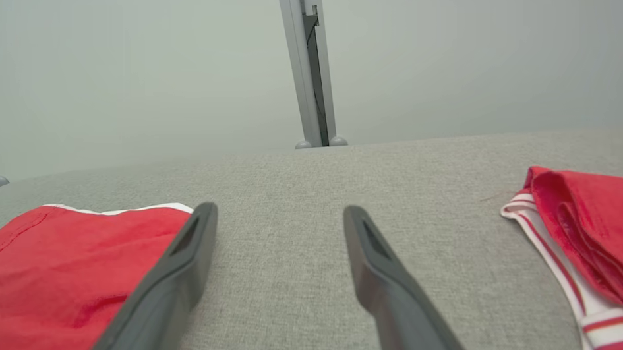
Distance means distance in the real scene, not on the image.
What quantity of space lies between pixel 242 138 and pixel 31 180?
40.4 centimetres

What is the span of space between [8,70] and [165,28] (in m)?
0.453

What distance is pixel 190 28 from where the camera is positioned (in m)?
0.629

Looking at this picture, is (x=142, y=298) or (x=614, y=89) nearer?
(x=142, y=298)

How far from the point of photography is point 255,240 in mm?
253

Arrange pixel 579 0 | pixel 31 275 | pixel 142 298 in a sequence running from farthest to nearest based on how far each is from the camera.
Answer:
pixel 579 0 > pixel 31 275 > pixel 142 298

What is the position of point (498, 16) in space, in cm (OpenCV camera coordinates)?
(30.7, -26.1, 56.4)

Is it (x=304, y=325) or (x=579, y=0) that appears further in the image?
(x=579, y=0)

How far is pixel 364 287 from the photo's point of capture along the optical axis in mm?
84

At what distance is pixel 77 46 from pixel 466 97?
2.667 ft

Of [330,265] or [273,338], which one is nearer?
[273,338]

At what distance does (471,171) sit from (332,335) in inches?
8.23

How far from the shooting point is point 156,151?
783mm

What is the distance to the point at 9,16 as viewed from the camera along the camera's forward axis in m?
0.652

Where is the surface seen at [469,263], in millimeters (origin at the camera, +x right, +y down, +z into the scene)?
(98, 56, 205)

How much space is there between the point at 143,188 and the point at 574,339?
1.324 feet

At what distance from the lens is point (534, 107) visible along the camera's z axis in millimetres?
624

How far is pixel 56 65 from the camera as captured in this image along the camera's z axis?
699mm

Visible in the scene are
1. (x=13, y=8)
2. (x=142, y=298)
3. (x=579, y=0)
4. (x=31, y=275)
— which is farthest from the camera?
(x=13, y=8)

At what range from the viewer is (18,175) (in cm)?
89.7

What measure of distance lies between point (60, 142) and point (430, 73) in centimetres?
91.3

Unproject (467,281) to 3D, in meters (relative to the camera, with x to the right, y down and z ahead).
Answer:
(0.092, 0.063, 0.193)

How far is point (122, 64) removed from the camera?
0.682 meters
